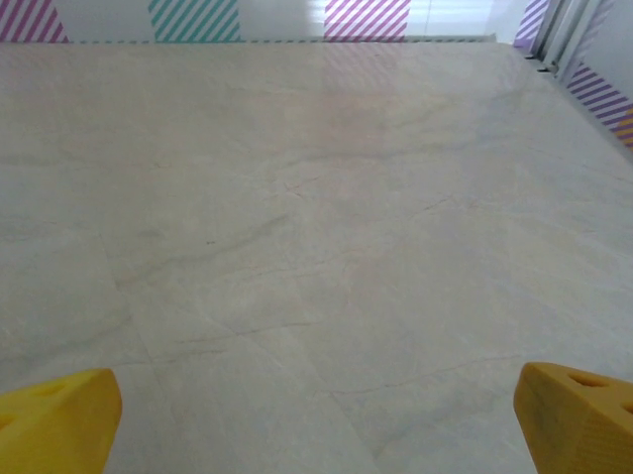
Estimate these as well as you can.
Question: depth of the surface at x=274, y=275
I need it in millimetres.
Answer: In camera coordinates, the surface at x=274, y=275 has a depth of 199 millimetres.

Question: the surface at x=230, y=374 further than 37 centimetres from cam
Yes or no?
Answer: No

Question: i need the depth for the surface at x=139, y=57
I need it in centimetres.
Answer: The z-distance from the camera to the surface at x=139, y=57 is 36 centimetres.

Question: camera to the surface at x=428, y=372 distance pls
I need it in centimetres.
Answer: The distance from the camera to the surface at x=428, y=372 is 17 centimetres.

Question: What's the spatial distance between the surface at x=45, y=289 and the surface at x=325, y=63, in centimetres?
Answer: The distance from the surface at x=45, y=289 to the surface at x=325, y=63 is 30 centimetres.

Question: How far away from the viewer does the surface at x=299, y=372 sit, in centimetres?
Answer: Along the camera's viewing axis, the surface at x=299, y=372 is 17 centimetres out.

